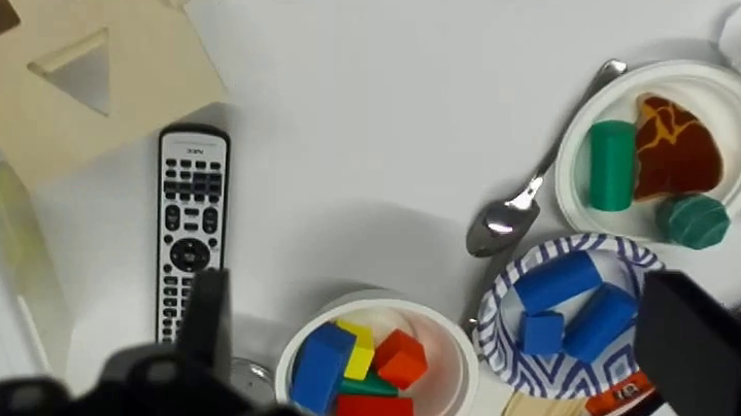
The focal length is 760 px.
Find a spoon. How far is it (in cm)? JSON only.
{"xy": [506, 222], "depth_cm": 57.6}
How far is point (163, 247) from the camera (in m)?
0.560
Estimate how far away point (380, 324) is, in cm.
61.4
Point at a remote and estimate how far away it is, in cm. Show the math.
Pixel: (193, 199)
Endpoints: (153, 231), (226, 234)
Span in pixels = √((226 − 153)² + (234 − 231)²) = 73 px
Actual span ≈ 5.3 cm
Distance = focal length × actual span / span in pixels = 760 × 5.3 / 73 = 55.2 cm
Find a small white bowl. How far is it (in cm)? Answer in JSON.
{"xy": [464, 354], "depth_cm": 57.5}
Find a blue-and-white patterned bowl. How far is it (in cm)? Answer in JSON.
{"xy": [558, 381], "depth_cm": 61.3}
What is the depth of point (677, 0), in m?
0.511
